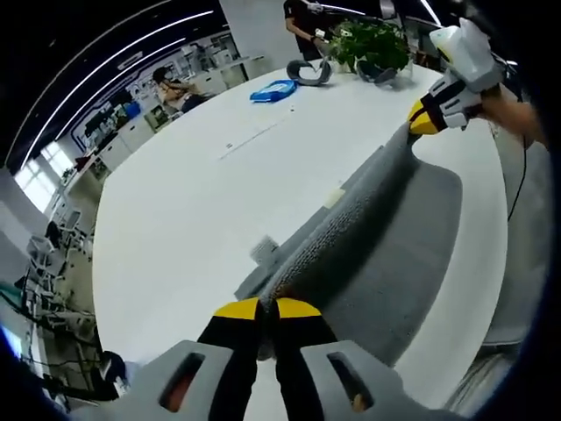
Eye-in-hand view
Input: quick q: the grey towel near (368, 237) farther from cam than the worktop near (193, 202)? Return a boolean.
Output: False
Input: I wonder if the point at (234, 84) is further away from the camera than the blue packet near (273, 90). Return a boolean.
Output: True
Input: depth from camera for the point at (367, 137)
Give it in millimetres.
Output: 313 mm
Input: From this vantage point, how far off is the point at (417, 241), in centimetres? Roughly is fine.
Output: 16 cm
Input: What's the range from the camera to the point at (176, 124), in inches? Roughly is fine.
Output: 27 in
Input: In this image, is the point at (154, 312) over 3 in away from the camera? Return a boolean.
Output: True
